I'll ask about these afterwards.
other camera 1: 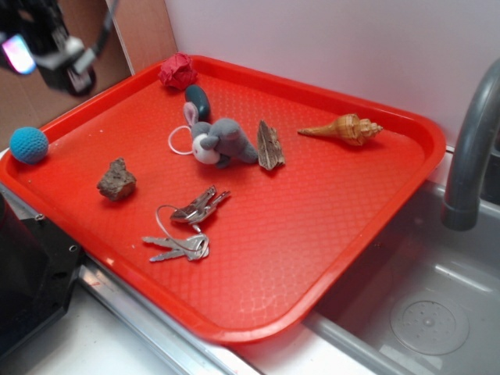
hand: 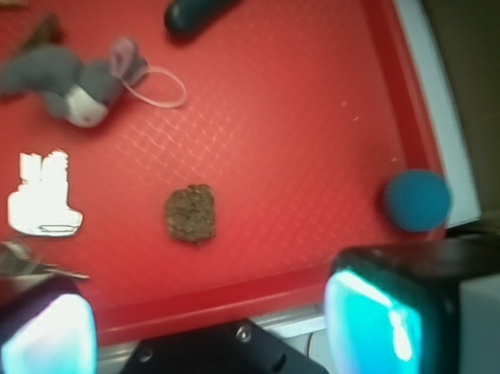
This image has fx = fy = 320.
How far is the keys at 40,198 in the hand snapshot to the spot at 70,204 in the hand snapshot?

0.8 inches

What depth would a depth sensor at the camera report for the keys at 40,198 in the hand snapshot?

7.4 inches

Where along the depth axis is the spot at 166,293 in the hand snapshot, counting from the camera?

7.9 inches

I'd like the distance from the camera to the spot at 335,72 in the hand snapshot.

9.3 inches

